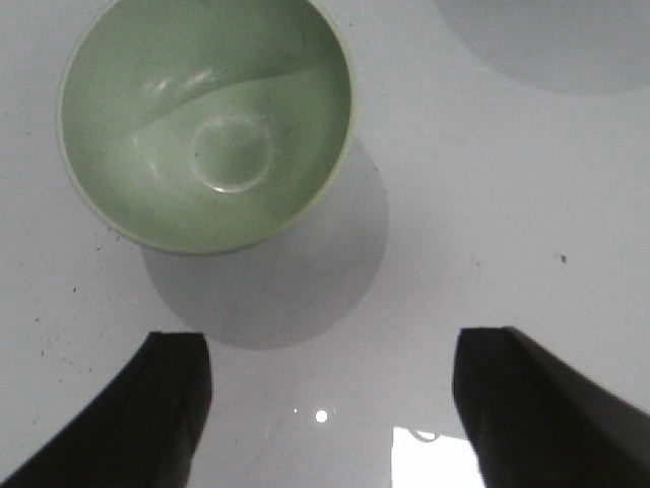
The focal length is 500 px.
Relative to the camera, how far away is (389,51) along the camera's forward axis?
288 mm

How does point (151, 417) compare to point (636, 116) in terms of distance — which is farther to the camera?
point (636, 116)

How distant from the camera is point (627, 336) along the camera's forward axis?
25.2 cm

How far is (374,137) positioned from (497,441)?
0.206 meters

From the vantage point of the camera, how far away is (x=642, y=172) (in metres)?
0.266

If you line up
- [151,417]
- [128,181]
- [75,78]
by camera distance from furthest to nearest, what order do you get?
[128,181]
[75,78]
[151,417]

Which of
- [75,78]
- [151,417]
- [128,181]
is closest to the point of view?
[151,417]

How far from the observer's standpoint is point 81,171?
22.9 centimetres

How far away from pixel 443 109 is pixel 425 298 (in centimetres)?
10.5

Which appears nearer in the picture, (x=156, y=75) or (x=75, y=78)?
(x=75, y=78)

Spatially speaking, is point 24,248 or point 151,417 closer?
point 151,417

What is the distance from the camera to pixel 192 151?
285 mm

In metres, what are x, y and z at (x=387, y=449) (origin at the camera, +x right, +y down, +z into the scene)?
(0.033, 0.108, 0.249)

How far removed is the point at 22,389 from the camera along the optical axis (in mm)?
266

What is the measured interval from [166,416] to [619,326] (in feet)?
0.798

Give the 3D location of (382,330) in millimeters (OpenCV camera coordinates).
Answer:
(32, 51, 260)

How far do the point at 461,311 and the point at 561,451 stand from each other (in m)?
0.185

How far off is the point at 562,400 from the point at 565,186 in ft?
0.699

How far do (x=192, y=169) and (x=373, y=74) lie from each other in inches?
4.56

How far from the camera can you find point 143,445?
0.079 m

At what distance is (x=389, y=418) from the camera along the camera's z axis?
25.2 centimetres

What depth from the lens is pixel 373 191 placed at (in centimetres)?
27.3

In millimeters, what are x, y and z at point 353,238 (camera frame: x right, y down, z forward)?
(17, 3, 269)
